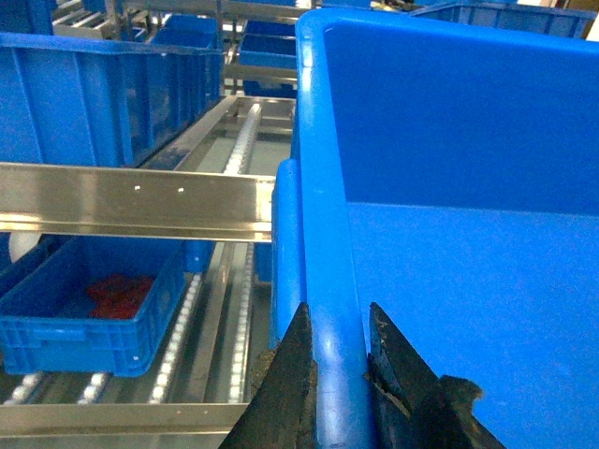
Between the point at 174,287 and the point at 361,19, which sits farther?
the point at 174,287

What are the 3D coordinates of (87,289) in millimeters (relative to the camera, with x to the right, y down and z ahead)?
(-610, 151, 1047)

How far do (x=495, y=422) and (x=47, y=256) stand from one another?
1116mm

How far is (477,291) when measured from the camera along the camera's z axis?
1.009ft

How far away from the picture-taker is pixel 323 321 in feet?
0.319

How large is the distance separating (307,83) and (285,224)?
0.255 feet

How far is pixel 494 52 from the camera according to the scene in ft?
0.724

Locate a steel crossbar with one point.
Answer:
(131, 201)

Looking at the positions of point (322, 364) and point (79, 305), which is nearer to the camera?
point (322, 364)

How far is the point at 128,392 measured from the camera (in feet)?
2.815

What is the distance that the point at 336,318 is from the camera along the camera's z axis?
98 millimetres

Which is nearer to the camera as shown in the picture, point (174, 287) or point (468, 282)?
point (468, 282)

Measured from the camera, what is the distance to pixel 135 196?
478 millimetres

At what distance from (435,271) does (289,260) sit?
8.95 inches

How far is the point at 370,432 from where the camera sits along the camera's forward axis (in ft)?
0.268

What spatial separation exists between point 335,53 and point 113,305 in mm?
1001

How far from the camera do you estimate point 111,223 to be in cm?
48.7

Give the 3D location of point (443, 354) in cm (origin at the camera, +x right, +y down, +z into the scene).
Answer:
(9.5, 8.4, 26.9)
